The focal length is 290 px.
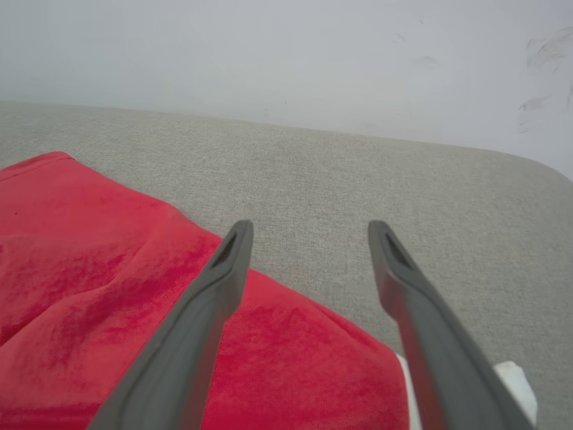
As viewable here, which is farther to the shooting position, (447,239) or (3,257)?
(447,239)

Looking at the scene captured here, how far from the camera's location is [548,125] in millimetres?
481

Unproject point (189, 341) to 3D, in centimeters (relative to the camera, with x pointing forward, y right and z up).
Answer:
(6.7, -2.2, -2.8)

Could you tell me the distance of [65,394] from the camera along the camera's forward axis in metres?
0.145

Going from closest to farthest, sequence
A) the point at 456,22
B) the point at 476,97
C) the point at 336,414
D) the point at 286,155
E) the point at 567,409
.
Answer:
the point at 336,414 < the point at 567,409 < the point at 286,155 < the point at 456,22 < the point at 476,97

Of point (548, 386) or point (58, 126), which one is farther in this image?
point (58, 126)

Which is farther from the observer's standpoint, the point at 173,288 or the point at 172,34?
the point at 172,34

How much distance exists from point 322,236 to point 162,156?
200 millimetres

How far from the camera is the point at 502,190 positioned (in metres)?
0.308

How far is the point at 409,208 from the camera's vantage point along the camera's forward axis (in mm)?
275

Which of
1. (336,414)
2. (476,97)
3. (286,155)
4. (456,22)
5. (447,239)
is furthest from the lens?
(476,97)

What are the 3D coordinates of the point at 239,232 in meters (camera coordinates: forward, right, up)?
(0.100, -0.016, -0.006)

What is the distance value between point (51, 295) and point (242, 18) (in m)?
0.462

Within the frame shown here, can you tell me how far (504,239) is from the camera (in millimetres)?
251

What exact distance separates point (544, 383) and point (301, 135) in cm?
34.0

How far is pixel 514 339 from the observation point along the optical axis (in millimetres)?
185

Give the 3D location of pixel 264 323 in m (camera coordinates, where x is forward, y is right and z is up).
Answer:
(0.160, -0.012, -0.059)

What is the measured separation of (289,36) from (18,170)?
40.1 centimetres

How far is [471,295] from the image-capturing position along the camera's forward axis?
0.683 ft

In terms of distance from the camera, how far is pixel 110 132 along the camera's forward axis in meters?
0.366

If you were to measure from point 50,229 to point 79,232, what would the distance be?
0.025 m

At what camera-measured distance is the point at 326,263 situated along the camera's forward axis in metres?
0.224

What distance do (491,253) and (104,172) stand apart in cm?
37.1
